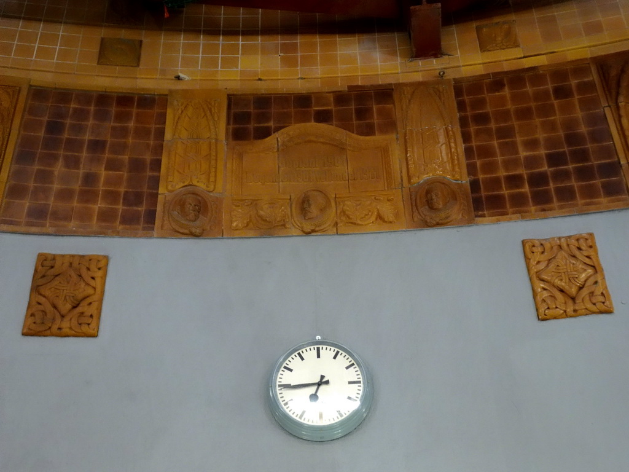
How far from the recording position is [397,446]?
386 cm

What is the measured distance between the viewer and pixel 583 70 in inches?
187

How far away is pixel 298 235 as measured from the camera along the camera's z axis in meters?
4.50

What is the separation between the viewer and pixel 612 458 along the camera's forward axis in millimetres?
3674

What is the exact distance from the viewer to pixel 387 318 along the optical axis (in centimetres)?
421

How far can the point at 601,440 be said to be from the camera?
12.2 feet

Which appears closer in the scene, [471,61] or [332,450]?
[332,450]

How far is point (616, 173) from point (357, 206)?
1739 mm

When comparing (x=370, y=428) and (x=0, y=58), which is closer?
(x=370, y=428)

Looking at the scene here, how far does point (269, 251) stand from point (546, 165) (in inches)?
78.8

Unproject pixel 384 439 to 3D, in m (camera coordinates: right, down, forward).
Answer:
(0.42, 1.21, 3.88)

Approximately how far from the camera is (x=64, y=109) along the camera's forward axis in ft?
15.8

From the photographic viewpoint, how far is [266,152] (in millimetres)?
4793

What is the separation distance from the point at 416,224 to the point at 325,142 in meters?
0.93

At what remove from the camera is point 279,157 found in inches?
188

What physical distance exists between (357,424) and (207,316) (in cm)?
117

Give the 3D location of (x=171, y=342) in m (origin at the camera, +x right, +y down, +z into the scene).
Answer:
(-0.91, 0.67, 4.14)

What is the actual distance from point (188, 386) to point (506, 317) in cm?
202

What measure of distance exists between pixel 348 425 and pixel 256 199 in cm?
169

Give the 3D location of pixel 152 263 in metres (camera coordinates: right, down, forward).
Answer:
(-1.08, 0.18, 4.37)
